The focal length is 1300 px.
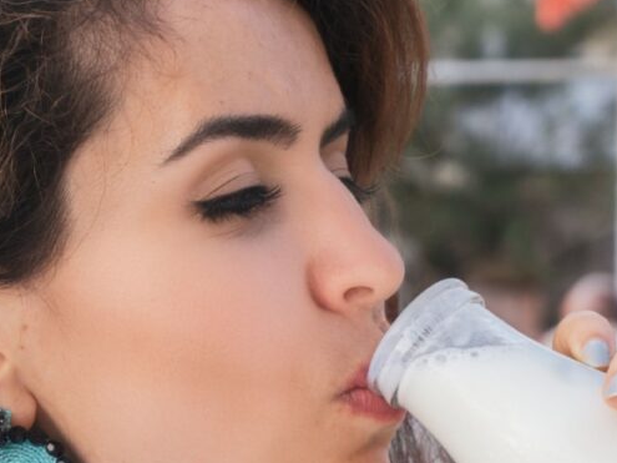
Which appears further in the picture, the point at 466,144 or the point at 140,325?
the point at 466,144

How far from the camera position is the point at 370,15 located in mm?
1594

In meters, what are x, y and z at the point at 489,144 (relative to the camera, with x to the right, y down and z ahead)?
(1.83, -0.88, 13.19)

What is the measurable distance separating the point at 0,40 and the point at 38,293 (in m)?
0.26

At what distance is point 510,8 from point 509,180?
1.73m

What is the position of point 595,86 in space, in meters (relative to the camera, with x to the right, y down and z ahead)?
(2.85, -1.44, 12.96)

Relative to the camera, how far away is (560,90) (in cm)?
1310

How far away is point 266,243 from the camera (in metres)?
1.26

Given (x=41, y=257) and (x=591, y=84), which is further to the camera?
(x=591, y=84)

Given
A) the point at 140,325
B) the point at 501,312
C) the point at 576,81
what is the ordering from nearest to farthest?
the point at 140,325 < the point at 501,312 < the point at 576,81

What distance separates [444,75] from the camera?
6.94 meters

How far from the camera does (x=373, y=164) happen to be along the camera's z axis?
169 cm

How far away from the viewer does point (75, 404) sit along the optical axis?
128 cm

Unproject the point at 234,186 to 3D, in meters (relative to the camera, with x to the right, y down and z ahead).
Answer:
(-0.07, -0.04, 1.26)

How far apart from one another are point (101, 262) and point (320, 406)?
0.83ft

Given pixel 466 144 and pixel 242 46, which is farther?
pixel 466 144

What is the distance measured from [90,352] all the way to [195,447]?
0.45ft

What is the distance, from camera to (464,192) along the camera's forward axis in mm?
13192

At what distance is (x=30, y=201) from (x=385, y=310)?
49cm

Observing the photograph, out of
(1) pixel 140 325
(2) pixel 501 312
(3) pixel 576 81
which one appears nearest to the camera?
(1) pixel 140 325

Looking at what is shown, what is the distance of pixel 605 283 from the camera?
669 cm

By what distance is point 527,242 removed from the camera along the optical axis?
13.4m

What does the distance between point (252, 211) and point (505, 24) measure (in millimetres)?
12118
